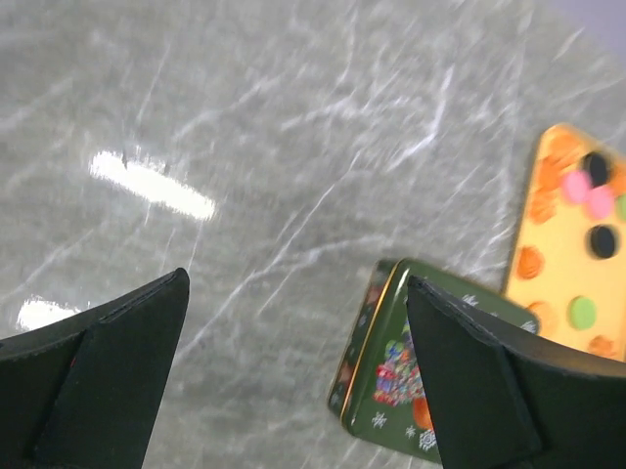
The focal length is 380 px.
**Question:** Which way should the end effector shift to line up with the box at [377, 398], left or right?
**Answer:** right

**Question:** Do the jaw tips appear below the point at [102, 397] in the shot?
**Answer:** no

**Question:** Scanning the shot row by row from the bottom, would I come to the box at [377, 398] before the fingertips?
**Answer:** yes

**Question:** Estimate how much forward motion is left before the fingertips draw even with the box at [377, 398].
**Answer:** 0.9 in

